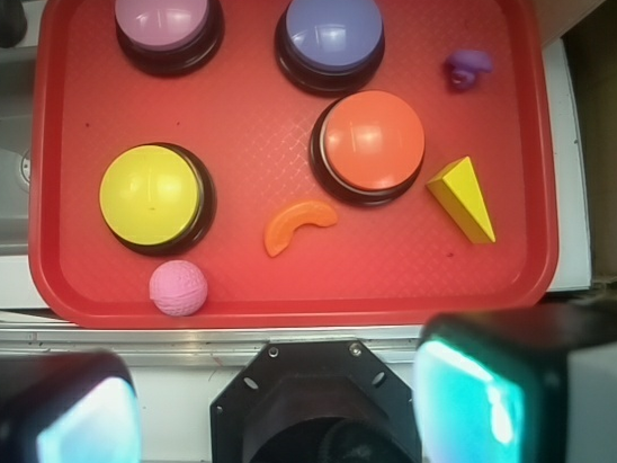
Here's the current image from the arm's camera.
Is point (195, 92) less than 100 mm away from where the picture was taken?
No
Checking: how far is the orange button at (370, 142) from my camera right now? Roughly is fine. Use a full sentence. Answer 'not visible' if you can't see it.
The camera's distance to the orange button at (370, 142) comes out to 270 mm.
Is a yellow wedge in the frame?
Yes
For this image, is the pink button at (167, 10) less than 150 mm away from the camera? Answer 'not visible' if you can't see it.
No
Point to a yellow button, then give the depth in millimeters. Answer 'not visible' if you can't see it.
(152, 196), 246 mm
